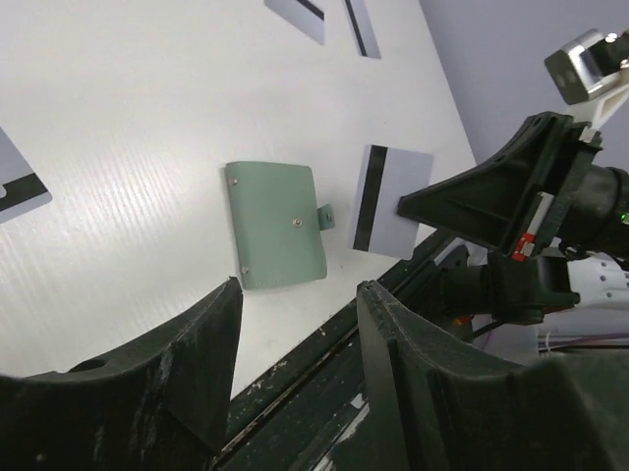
* **the credit cards depth (from camera):** 0.30 meters
* **the holder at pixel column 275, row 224 ahead of fingertips along the gripper's axis:** 0.13 meters
* **the credit cards side-to-side offset from the gripper axis:** Right 0.06 meters
* **the holder left/right of gripper:** Left
